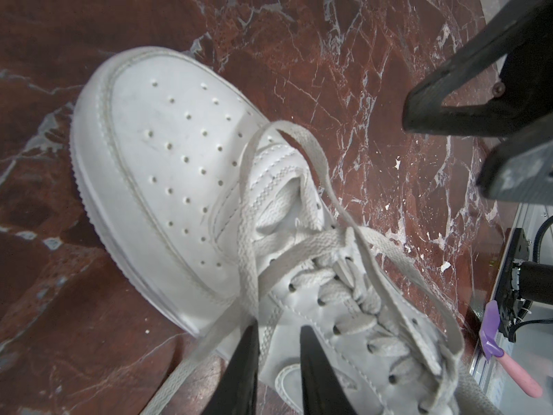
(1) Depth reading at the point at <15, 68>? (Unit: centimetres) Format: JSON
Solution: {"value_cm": 10.7}
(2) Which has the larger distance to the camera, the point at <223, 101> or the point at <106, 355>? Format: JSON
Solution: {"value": "point at <106, 355>"}
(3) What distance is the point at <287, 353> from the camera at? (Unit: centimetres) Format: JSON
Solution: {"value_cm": 10.6}
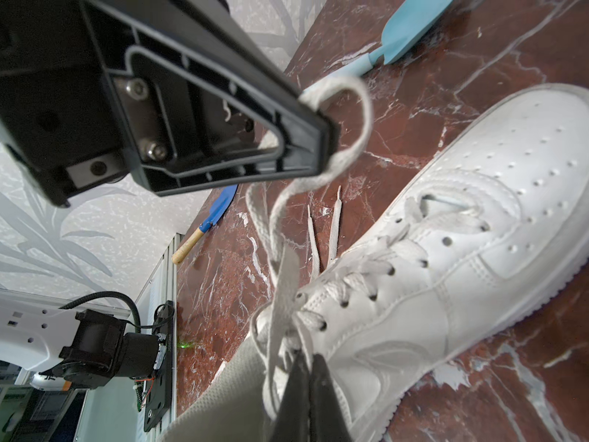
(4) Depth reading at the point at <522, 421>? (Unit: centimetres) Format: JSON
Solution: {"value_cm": 11.5}
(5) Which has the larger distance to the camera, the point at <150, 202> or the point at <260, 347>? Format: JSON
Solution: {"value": "point at <150, 202>"}
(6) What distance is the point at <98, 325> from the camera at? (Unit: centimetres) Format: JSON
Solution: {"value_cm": 37.7}
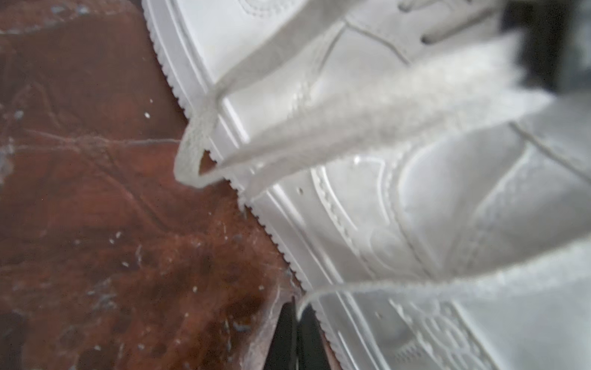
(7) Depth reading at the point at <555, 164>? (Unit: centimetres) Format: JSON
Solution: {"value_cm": 4.6}
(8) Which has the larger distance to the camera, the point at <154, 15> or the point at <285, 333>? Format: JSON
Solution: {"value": "point at <154, 15>"}
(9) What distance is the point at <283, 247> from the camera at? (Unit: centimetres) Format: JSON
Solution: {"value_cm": 11.3}
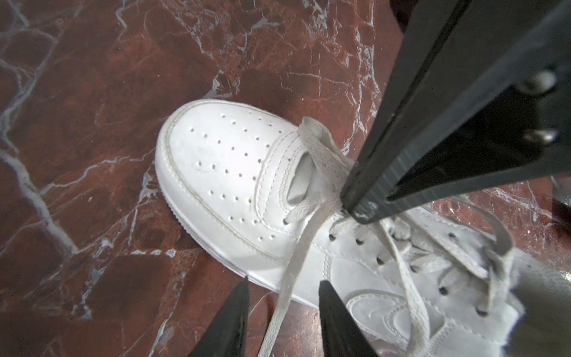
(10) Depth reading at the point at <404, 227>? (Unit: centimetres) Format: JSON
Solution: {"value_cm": 9.3}
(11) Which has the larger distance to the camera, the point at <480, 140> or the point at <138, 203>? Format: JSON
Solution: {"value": "point at <138, 203>"}
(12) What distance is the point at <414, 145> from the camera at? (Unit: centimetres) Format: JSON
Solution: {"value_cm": 6.6}
